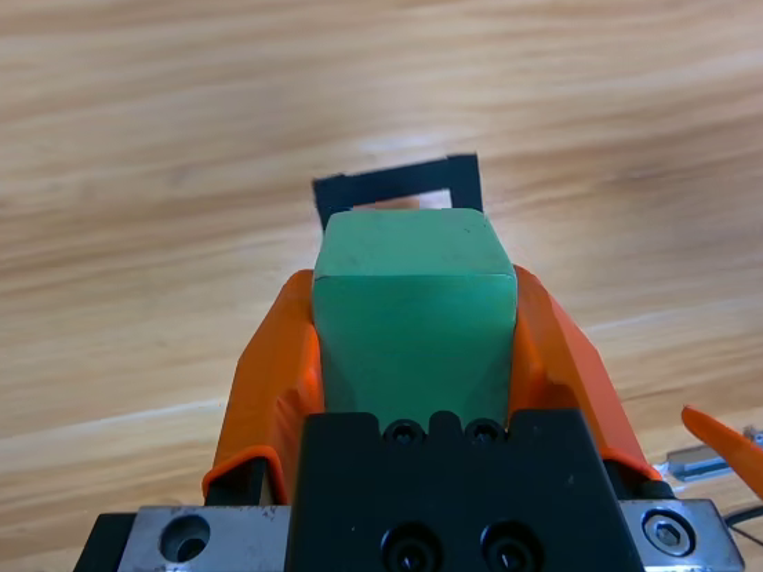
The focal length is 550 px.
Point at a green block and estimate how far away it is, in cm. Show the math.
Location: (413, 286)
Endpoints: (315, 319), (515, 319)
Apparent size = 515 - 315 = 200 px
Actual size ~ 4.3 cm
Depth = focal length * actual size / apparent size = 550 * 4.3 / 200 = 11.8 cm
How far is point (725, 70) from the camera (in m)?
0.340
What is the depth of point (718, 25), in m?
0.332
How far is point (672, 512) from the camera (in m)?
0.077
